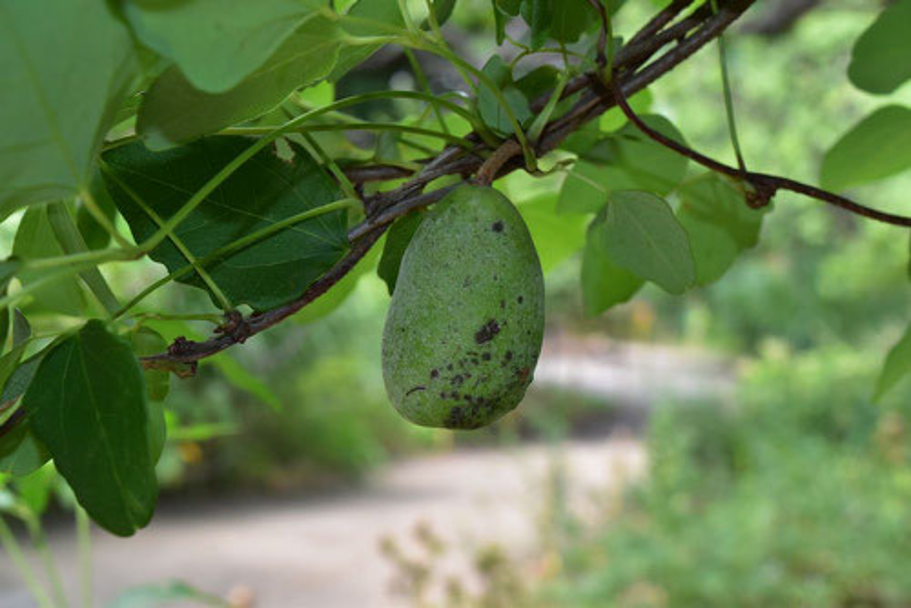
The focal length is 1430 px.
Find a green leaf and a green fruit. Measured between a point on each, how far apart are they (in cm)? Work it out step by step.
Green leaf: at (235, 215), depth ≈ 44.8 cm
Green fruit: at (465, 314), depth ≈ 41.3 cm
Gap in the image plane ≈ 7.8 cm
Depth gap = 44.8 - 41.3 = 3.5 cm
Total distance = √(gap in the image plane² + depth gap²) = √(7.8² + 3.5²) = 8.5 cm
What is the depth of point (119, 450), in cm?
38.8
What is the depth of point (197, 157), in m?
0.435
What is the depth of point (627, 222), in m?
0.480
